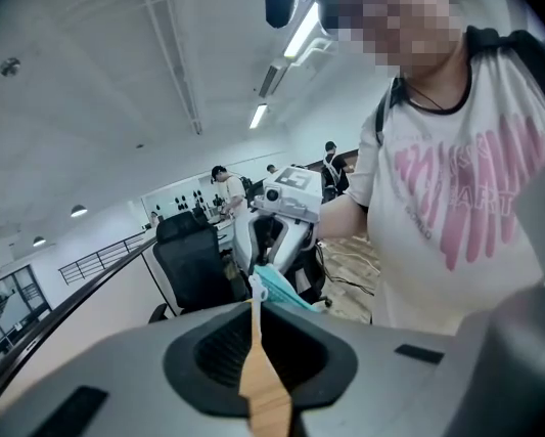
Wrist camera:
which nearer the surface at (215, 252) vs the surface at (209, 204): surface at (215, 252)
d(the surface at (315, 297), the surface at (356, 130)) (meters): 3.29
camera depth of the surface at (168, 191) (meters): 3.97
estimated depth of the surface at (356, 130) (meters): 2.75
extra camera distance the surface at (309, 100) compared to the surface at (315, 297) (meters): 2.64
